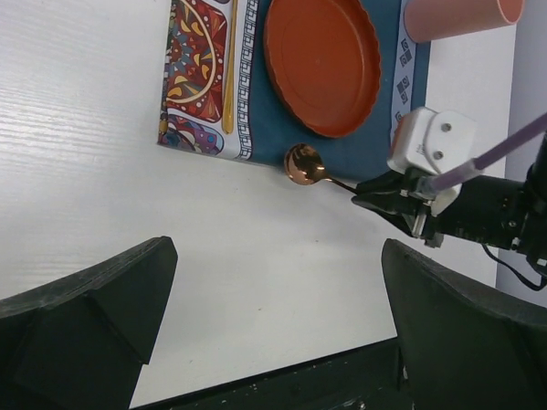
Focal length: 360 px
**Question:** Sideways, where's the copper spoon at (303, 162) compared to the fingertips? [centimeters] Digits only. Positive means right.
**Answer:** 1.8

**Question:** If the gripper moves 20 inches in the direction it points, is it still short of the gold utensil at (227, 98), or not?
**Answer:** Nope

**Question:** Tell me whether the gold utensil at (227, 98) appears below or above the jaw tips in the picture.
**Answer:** Above

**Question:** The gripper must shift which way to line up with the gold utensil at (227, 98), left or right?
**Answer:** left

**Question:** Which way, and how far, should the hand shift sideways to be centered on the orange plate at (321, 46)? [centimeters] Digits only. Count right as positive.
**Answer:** 3.9

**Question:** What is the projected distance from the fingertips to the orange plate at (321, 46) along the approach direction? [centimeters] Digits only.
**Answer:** 31.8

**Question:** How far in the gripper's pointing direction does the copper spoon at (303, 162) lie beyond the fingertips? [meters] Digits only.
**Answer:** 0.177

